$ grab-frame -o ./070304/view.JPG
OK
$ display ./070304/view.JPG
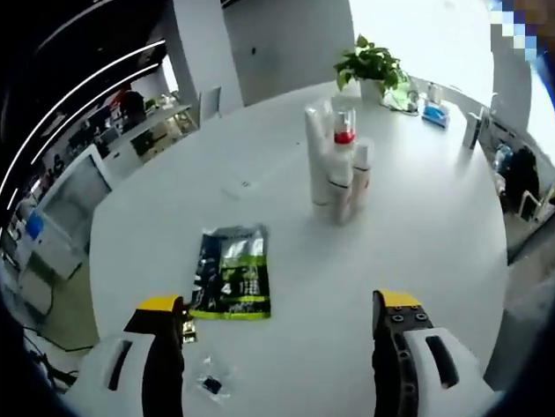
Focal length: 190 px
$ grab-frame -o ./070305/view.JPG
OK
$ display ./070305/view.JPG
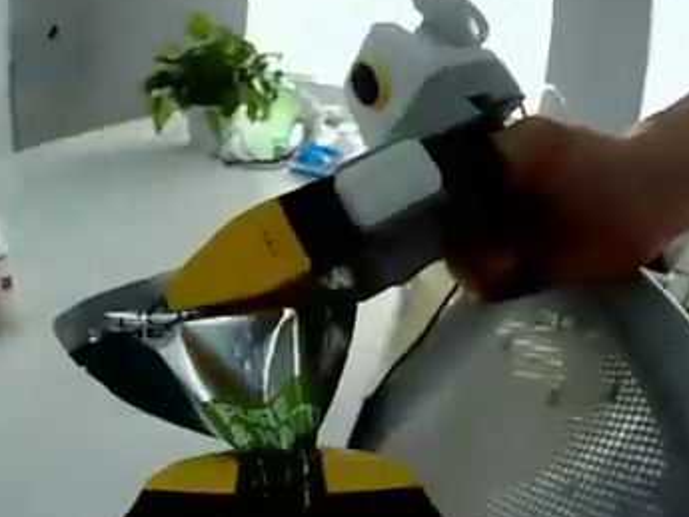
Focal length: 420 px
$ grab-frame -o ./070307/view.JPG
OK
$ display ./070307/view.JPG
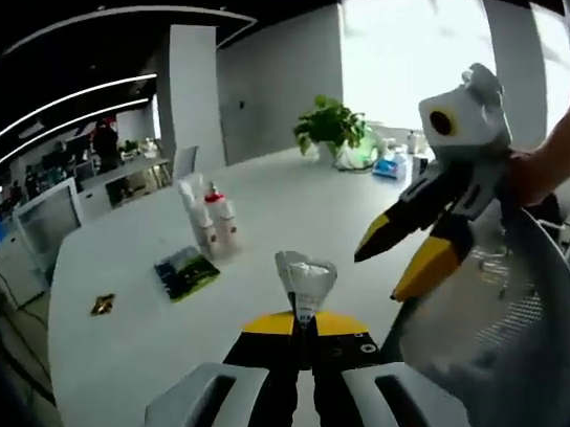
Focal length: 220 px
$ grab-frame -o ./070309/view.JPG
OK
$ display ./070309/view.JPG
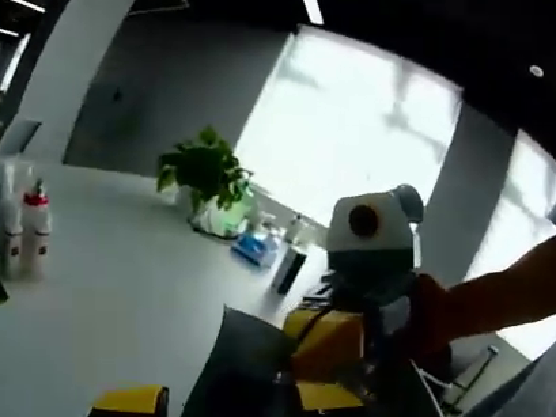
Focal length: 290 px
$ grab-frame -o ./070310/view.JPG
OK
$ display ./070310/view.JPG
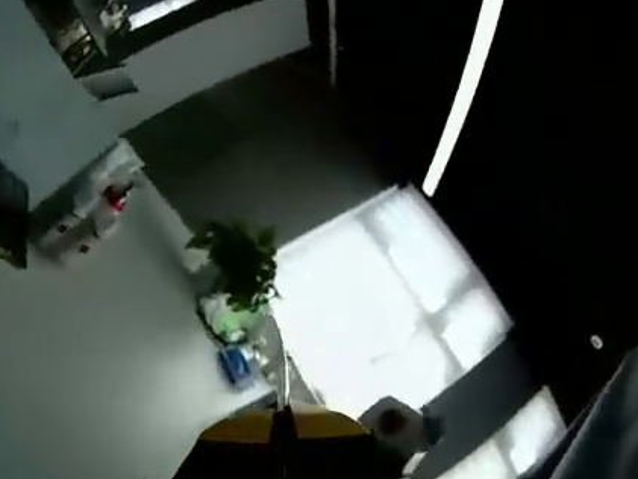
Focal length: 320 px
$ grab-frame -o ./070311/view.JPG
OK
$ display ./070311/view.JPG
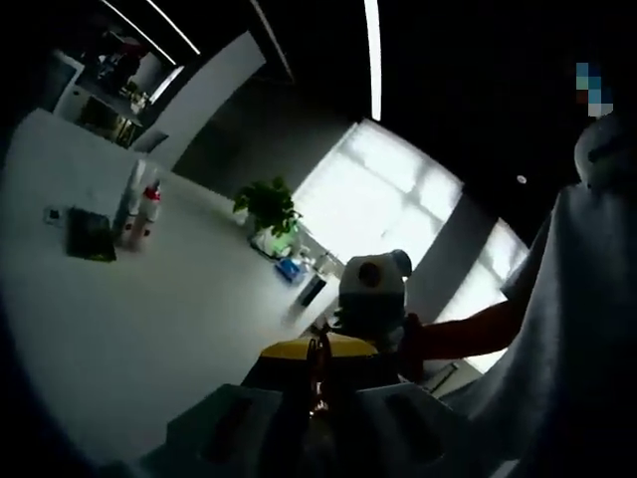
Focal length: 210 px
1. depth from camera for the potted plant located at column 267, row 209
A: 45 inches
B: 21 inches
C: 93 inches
A: 45 inches
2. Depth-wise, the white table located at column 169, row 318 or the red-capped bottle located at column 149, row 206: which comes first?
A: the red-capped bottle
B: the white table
B: the white table
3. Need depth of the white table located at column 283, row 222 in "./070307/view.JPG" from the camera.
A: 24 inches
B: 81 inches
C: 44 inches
A: 24 inches
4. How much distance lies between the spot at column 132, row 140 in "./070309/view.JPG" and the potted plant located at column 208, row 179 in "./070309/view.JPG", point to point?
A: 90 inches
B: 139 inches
A: 90 inches
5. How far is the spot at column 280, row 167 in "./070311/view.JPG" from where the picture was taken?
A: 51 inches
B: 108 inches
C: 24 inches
B: 108 inches
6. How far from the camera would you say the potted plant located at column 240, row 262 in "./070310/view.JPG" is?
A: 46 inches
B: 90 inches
A: 46 inches
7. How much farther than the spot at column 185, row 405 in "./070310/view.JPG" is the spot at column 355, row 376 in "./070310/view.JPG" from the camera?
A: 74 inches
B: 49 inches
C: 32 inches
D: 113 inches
A: 74 inches
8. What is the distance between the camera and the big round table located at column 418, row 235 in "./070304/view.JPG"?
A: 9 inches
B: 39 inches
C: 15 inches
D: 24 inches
A: 9 inches
